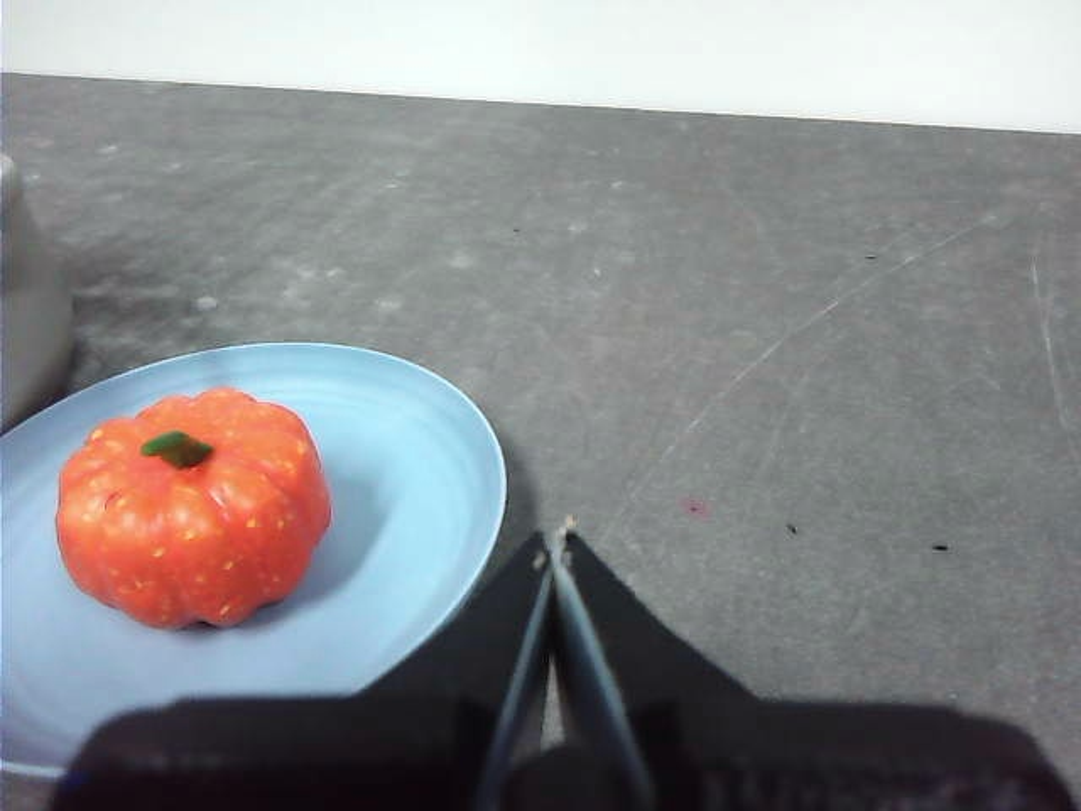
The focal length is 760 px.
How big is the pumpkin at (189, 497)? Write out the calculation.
True size ≈ 7.8 cm
Opposite edges: (173, 395), (210, 622)
Size in the image = √((210 − 173)² + (622 − 395)²) = 230 px
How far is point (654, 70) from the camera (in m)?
0.709
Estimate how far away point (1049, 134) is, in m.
0.664
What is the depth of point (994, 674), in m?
0.243
